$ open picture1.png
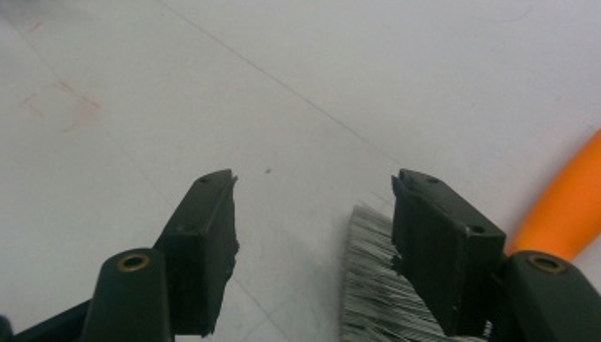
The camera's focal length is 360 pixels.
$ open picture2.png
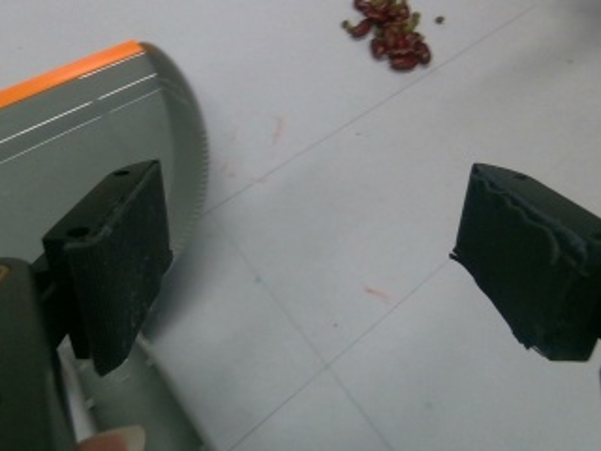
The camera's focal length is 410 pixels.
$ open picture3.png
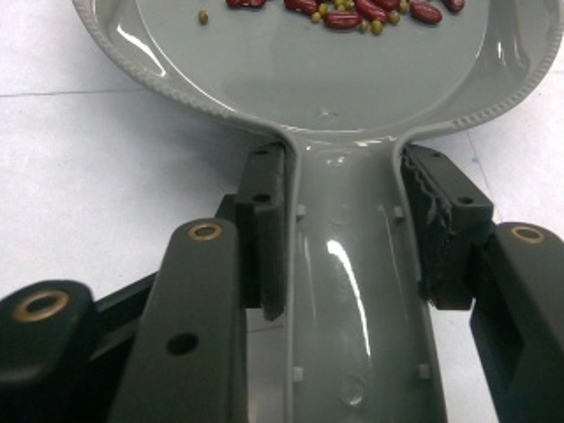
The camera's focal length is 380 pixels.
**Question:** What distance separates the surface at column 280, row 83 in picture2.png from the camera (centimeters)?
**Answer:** 23.2

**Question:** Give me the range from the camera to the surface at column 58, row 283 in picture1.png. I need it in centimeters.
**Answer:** 13.8

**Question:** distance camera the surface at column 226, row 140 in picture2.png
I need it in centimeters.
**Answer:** 21.4

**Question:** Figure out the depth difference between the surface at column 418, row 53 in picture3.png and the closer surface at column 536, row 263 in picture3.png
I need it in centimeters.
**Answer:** 8.0

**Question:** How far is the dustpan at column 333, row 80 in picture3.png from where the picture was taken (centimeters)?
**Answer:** 13.8

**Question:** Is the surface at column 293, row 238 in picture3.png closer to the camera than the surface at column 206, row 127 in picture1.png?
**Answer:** yes

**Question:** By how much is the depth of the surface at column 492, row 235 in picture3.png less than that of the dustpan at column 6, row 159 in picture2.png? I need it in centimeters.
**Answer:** 12.0

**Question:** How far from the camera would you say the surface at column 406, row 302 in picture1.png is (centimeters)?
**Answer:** 13.5

